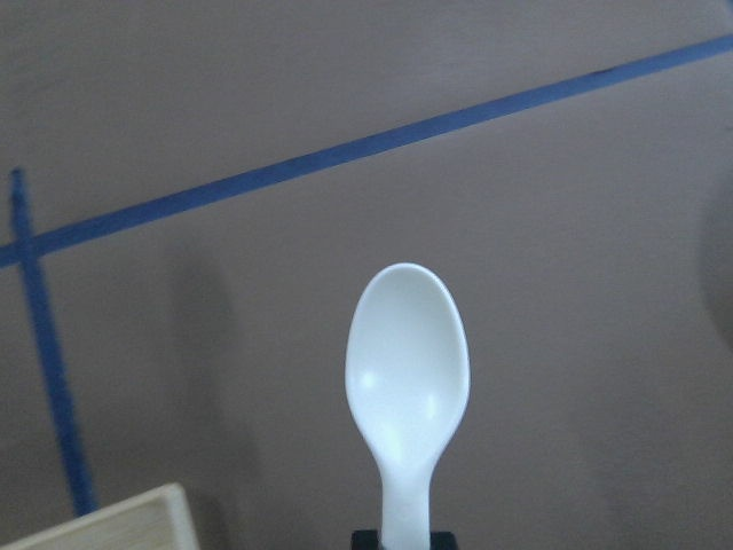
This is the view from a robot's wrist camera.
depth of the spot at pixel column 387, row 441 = 6 inches
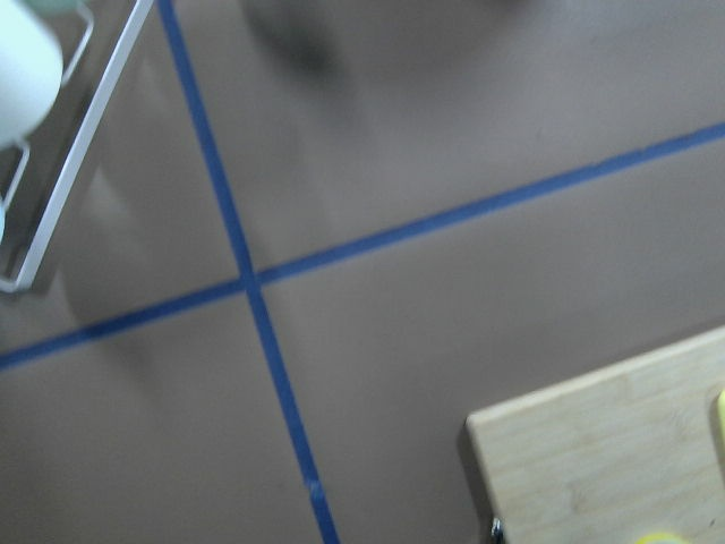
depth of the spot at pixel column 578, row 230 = 13 inches
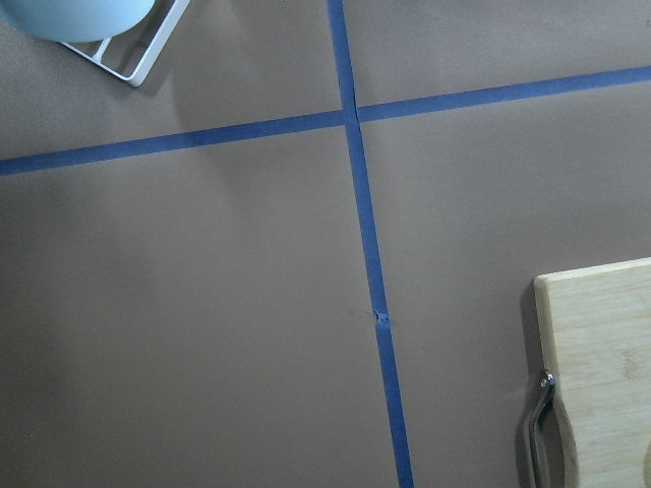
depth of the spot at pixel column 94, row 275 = 12 inches
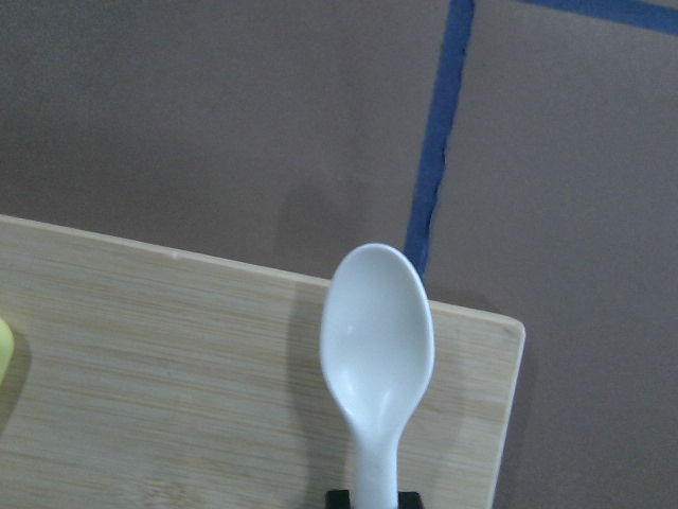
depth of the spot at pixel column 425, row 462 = 6 inches
